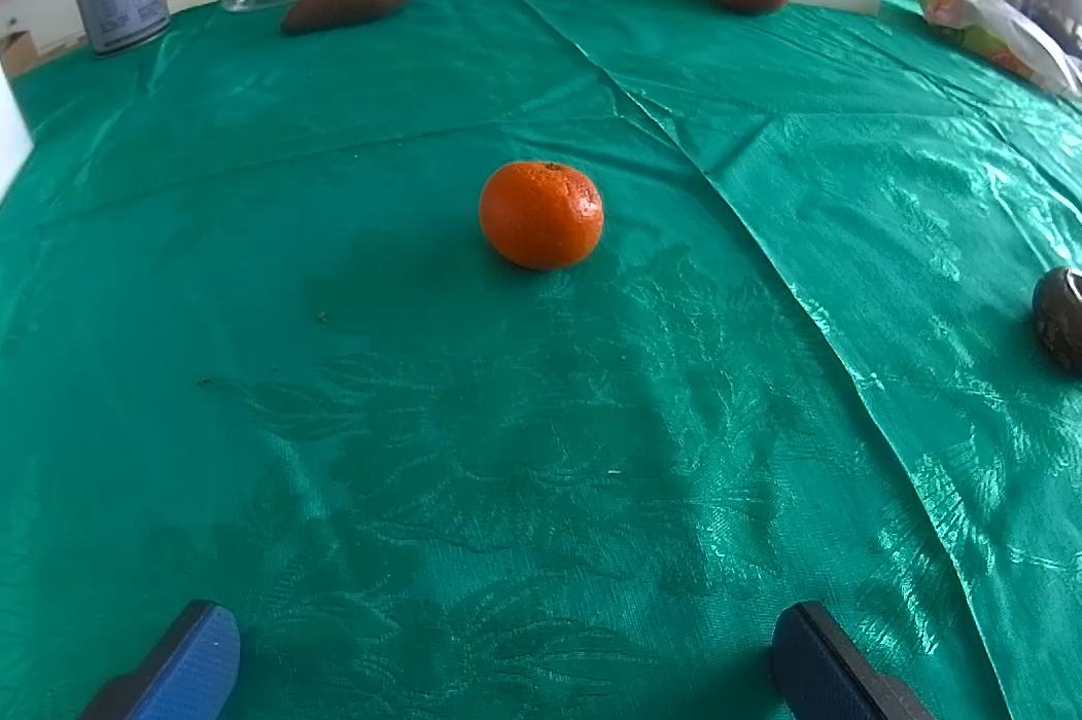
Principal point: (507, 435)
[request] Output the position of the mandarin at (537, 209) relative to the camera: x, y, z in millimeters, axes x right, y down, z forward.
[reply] [8, -55, 154]
